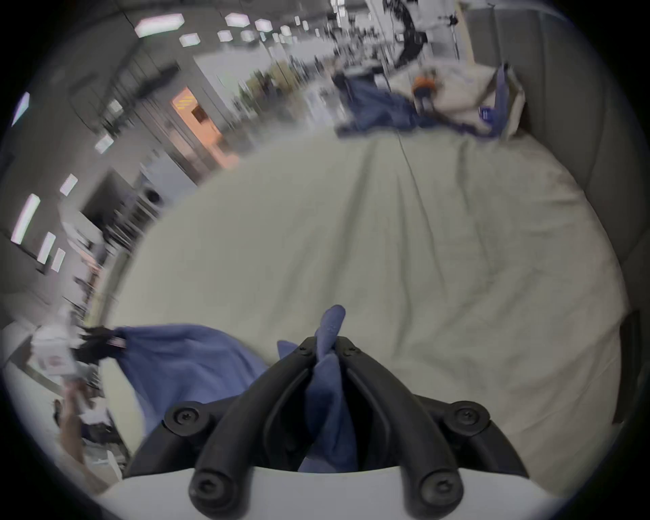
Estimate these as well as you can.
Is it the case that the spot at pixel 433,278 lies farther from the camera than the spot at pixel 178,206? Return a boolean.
false
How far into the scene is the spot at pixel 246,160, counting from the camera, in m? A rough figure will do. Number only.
0.62
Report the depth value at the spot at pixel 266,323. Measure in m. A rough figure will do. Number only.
0.24
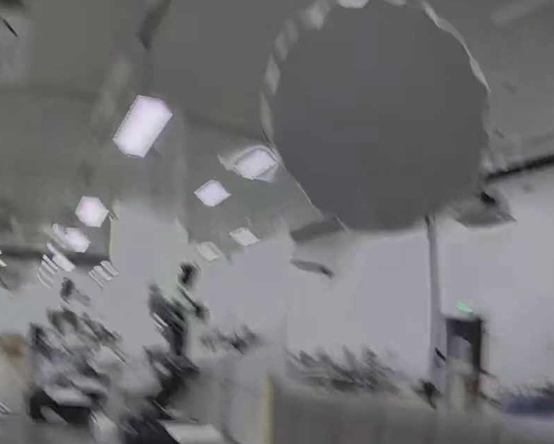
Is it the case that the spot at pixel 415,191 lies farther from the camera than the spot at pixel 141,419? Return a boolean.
false
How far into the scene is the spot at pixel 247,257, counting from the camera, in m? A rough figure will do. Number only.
3.69
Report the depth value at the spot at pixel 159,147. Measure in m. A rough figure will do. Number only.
6.92
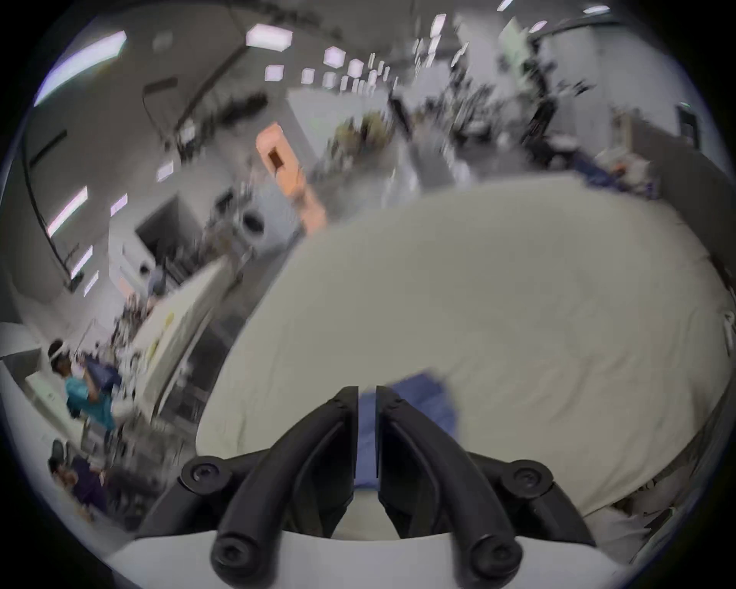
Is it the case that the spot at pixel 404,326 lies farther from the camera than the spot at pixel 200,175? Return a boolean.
false
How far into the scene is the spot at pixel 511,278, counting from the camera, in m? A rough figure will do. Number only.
0.46
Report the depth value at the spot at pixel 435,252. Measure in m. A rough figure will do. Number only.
0.64
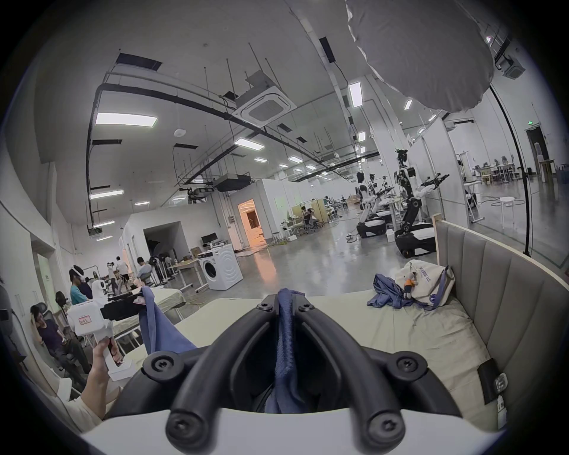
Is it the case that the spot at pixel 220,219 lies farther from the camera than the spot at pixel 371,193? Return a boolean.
true
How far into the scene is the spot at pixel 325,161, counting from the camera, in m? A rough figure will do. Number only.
7.46
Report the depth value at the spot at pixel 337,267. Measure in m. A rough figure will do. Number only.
2.75
